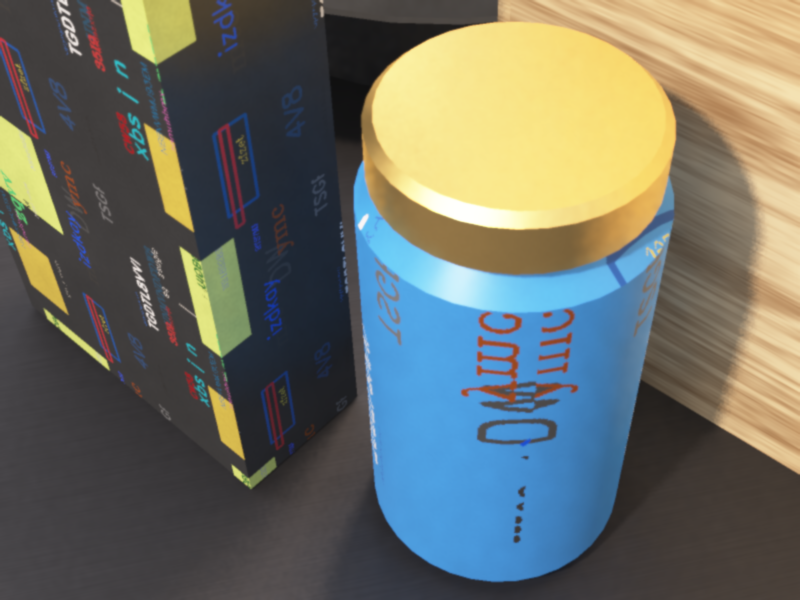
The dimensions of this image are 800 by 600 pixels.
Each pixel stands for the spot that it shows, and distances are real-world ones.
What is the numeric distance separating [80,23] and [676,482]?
18.1cm

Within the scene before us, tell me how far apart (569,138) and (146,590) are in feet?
0.507

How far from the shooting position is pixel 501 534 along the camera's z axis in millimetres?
259

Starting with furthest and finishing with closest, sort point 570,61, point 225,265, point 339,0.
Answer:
point 339,0
point 225,265
point 570,61

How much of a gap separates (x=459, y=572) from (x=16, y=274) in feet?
0.543

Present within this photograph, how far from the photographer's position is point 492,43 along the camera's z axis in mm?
221

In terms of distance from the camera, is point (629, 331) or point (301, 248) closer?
point (629, 331)

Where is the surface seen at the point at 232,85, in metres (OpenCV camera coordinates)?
(-0.031, -0.039, 0.217)

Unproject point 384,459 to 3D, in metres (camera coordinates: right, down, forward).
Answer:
(-0.003, 0.036, 0.266)

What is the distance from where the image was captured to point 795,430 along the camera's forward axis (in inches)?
11.44

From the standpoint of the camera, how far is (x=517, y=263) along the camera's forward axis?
0.197 metres

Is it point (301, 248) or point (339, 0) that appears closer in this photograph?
point (301, 248)

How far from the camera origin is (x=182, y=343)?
27.2 cm

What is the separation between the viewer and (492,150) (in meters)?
0.201

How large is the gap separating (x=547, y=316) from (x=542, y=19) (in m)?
0.090

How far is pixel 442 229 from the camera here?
19.7cm

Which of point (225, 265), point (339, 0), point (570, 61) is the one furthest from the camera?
point (339, 0)

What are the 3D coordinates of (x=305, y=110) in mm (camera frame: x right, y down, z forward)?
(-19, -38, 237)

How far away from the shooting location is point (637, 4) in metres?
0.244

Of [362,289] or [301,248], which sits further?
[301,248]

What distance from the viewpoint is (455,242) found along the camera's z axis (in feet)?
0.647

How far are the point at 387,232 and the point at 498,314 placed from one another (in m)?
0.026

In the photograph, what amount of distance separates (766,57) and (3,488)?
0.210 m
